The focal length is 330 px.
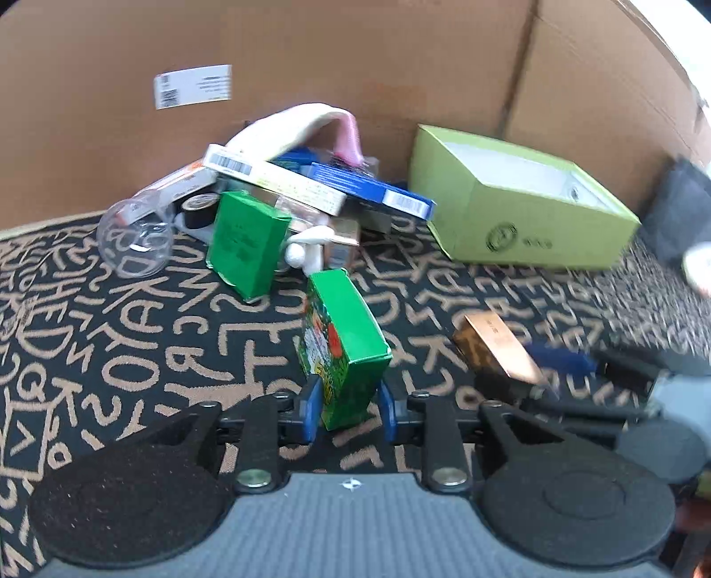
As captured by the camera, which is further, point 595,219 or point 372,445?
point 595,219

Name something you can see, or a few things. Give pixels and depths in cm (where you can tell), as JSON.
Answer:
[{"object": "letter-patterned tabletop", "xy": [133, 355], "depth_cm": 18.1}, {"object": "green carton", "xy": [342, 347], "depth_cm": 12.3}, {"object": "blue box", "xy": [377, 193], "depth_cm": 25.6}, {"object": "barcode", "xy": [232, 164], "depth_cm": 23.9}, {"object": "clear plastic cup", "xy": [135, 238]}]

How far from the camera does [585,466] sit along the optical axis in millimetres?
54

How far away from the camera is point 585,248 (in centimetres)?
33.5

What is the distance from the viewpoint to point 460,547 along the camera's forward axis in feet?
0.13

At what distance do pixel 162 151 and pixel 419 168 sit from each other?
292 millimetres

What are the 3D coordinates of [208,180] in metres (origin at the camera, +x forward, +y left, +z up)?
(0.280, 0.138, 0.116)

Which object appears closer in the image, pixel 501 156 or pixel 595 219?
pixel 595 219

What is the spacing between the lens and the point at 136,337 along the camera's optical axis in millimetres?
192

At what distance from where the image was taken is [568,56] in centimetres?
30.2

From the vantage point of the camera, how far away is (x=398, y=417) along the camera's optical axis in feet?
0.33

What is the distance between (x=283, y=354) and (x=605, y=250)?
0.42m

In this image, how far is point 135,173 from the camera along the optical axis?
0.29 meters

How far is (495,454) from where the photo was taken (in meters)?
0.07

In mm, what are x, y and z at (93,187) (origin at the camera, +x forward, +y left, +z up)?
(279, 302, 133)

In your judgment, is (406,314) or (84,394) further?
(406,314)

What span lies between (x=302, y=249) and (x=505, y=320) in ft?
0.57

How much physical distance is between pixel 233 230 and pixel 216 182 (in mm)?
86
